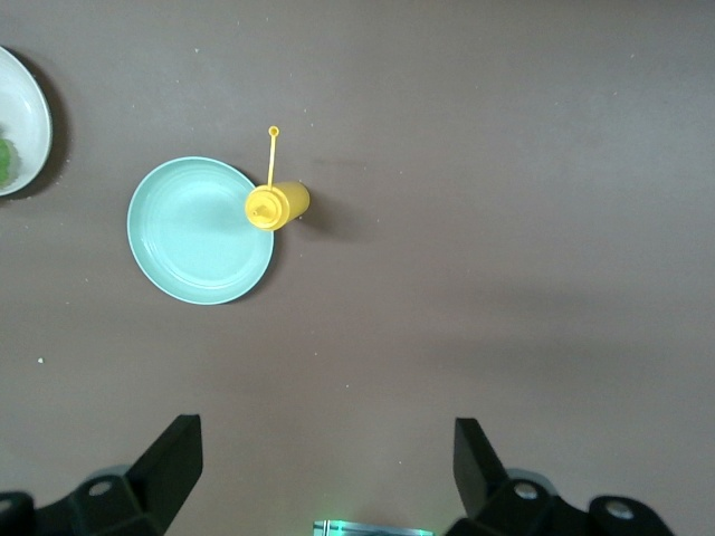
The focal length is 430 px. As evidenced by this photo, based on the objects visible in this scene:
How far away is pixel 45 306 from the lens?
63.5 centimetres

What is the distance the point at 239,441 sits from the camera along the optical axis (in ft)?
2.180

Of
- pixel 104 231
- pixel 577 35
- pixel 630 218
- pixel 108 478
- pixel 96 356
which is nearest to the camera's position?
pixel 108 478

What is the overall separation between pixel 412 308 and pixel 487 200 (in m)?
0.177

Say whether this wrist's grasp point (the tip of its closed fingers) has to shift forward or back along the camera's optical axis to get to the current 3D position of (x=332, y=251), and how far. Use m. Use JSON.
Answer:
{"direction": "forward", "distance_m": 0.429}

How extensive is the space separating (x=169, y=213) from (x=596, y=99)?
0.574 metres

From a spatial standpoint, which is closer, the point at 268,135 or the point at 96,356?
the point at 268,135

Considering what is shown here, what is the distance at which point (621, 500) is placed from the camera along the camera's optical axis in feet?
0.322

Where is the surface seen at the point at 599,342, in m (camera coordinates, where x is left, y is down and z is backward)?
(-0.334, 0.101, -0.600)

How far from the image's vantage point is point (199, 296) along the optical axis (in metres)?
0.593

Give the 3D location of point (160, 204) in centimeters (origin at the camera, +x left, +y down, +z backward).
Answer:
(27.0, -8.8, -58.1)

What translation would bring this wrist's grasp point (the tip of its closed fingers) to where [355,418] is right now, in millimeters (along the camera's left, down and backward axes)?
(-4, 162, -481)

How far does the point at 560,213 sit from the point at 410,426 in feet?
1.207

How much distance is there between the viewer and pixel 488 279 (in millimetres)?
590

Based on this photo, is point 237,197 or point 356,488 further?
point 356,488

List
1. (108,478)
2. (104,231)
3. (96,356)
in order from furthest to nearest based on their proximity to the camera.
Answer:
1. (96,356)
2. (104,231)
3. (108,478)

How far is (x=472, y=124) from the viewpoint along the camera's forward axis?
55.0 centimetres

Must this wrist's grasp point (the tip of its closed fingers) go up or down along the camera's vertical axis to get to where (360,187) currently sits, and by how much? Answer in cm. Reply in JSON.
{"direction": "up", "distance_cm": 17.0}

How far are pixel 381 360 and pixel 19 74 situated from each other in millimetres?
609

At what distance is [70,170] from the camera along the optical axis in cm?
59.1

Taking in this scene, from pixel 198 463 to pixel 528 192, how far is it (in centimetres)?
52.7

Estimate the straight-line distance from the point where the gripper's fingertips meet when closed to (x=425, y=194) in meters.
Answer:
0.447

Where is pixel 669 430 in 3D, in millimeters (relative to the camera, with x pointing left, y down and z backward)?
(-447, 232, -618)

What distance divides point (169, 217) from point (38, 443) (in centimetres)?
44.2

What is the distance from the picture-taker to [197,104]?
56.4 cm

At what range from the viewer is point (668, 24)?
0.515m
